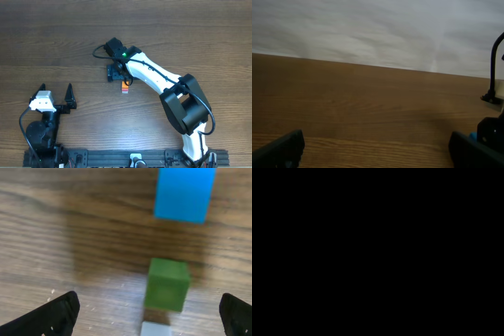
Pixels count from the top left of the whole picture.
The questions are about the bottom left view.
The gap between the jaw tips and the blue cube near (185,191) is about 6.8 cm.
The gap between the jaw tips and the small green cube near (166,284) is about 1.8 cm.
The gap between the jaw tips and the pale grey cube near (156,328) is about 4.6 cm.
